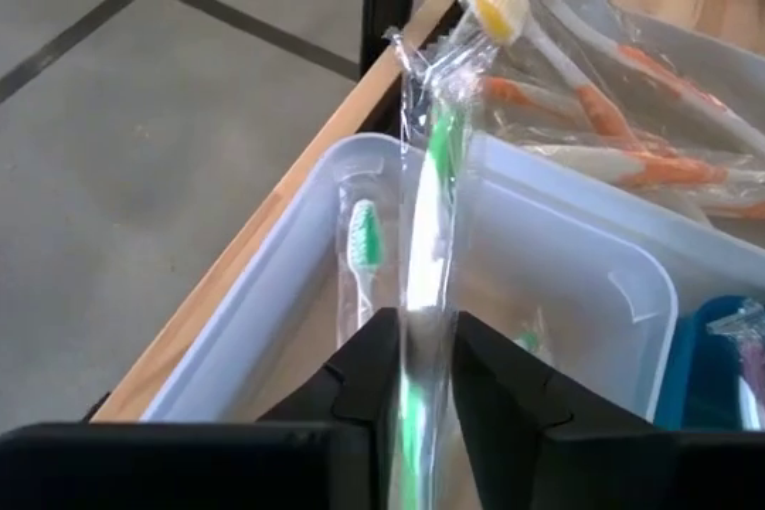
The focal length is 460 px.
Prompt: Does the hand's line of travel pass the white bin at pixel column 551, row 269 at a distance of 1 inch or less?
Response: No

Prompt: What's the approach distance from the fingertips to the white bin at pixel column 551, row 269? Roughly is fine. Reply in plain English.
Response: 3 inches.

